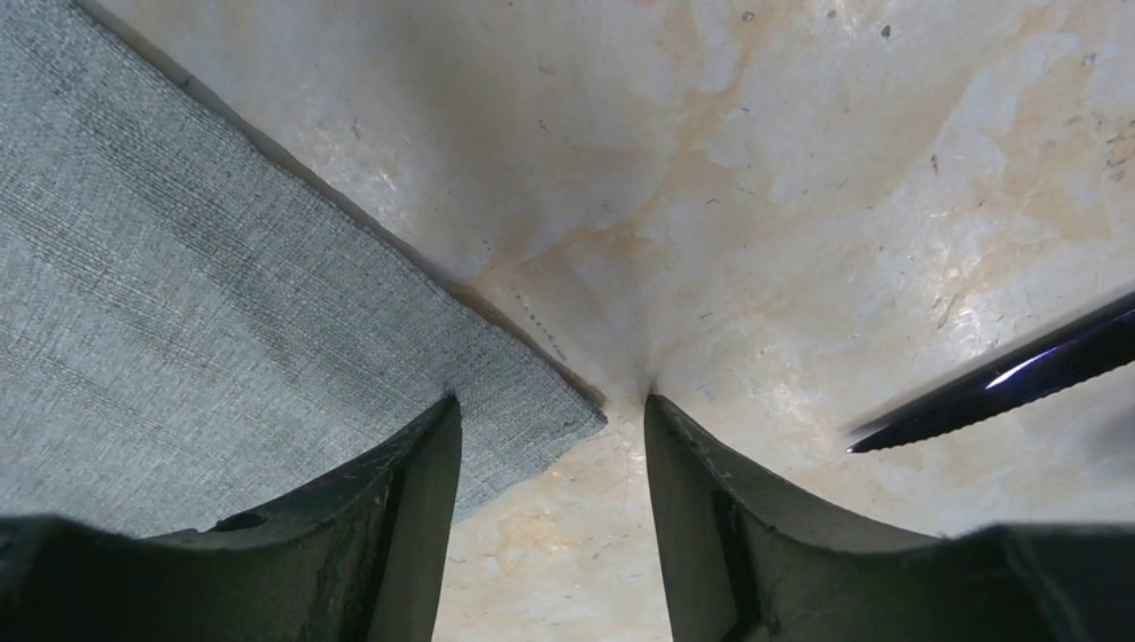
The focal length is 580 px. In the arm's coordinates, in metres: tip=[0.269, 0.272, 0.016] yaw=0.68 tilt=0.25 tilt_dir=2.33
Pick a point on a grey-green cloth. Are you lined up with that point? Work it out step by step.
Grey-green cloth: pixel (230, 340)
Spot straight below the gripper: (552, 404)
Error right in the image ≈ -0.075 m
Error up in the image ≈ 0.021 m
Image right, in the arm's axes = (cos(yaw), sin(yaw)) = (cos(0.68), sin(0.68)) = (0.778, 0.629)
Image up, in the arm's axes = (-sin(yaw), cos(yaw)) = (-0.629, 0.778)
Move = error right * image right + error up * image up = -0.075 * (0.778, 0.629) + 0.021 * (-0.629, 0.778) = (-0.072, -0.031) m
Goal = tip + move = (0.269, 0.272) + (-0.072, -0.031) = (0.197, 0.241) m
Length of the move = sqrt((-0.072)^2 + (-0.031)^2) = 0.078 m
Lined up (within 0.02 m)? 0.078 >= 0.02, so no
